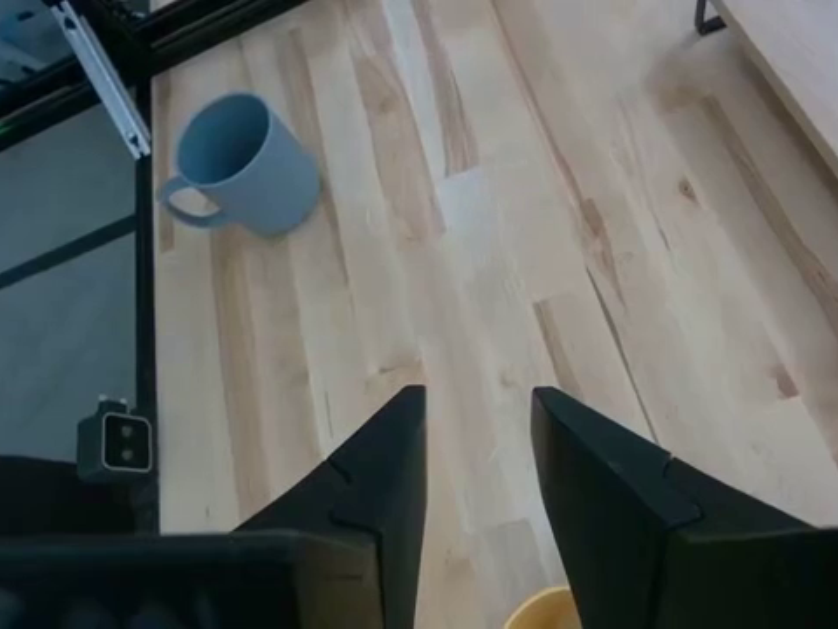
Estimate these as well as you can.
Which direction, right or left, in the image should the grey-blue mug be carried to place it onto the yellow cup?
right
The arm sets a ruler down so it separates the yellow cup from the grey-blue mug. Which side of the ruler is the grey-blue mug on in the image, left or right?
left
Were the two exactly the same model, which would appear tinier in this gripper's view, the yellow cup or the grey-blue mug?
the grey-blue mug
